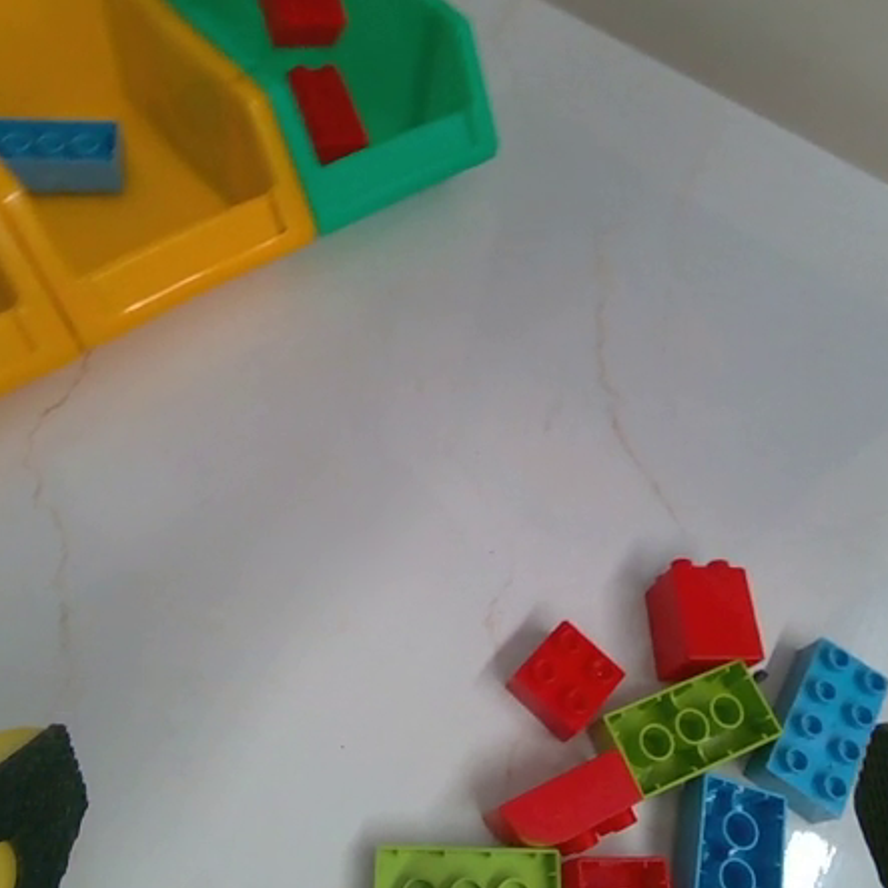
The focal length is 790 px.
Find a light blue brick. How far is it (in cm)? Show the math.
Position in the image: (59, 157)
Edges: (54, 121), (54, 193)
Size in pixels = 193 - 121 = 72 px
Real size: about 3.6 cm
Depth = focal length * real size / size in pixels = 790 * 3.6 / 72 = 39.5 cm
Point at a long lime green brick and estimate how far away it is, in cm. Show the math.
Position in the image: (714, 718)
Edges: (667, 688), (704, 770)
Size in pixels = sqrt((704 - 667)^2 + (770 - 688)^2) = 90 px
Real size: about 3.1 cm
Depth = focal length * real size / size in pixels = 790 * 3.1 / 90 = 27.2 cm
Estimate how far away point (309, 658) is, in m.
0.306
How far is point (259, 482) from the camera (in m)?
0.340
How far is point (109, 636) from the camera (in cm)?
29.9
